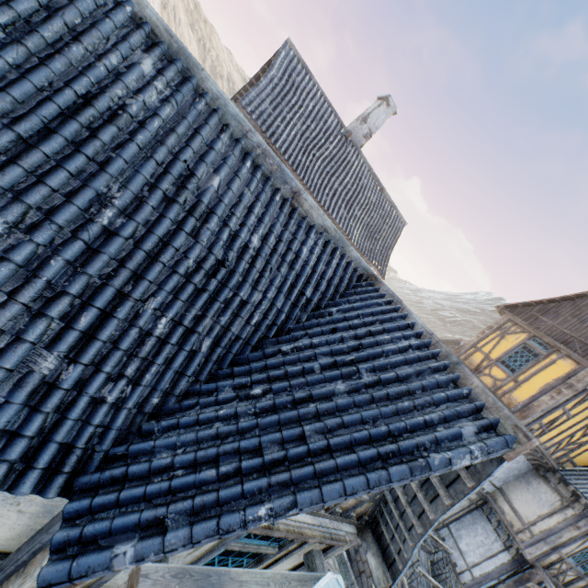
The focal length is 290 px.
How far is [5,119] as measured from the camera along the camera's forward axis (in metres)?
2.28

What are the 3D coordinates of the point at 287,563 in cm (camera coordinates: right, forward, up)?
(-11, 462, -424)

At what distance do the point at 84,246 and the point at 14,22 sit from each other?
5.67ft

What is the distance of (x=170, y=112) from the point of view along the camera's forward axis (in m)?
2.97

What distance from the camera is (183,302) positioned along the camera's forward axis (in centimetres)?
313

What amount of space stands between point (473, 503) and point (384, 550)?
11.8 metres

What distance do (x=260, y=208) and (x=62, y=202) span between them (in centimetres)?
201

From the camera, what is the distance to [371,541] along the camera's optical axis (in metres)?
4.93

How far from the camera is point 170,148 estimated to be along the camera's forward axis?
9.79 feet

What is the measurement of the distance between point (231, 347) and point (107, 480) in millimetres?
1635

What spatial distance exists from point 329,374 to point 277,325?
0.98 metres

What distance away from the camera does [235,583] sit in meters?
3.22

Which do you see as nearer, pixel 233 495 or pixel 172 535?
pixel 172 535

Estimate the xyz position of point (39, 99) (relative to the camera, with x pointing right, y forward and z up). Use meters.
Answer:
(-2.07, 2.39, 1.58)

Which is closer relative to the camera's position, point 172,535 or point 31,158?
point 172,535

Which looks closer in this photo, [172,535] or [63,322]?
[172,535]

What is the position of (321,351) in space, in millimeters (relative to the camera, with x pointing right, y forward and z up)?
(334, 3621, -707)

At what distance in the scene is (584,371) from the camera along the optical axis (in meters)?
9.95

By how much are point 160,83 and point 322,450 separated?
3821mm

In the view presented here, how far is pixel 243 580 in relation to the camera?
3.30 metres

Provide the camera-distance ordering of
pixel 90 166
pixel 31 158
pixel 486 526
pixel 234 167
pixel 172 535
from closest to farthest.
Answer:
1. pixel 172 535
2. pixel 31 158
3. pixel 90 166
4. pixel 234 167
5. pixel 486 526

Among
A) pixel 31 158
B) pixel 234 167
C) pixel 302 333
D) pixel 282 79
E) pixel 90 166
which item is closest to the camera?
pixel 31 158

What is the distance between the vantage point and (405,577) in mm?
10555
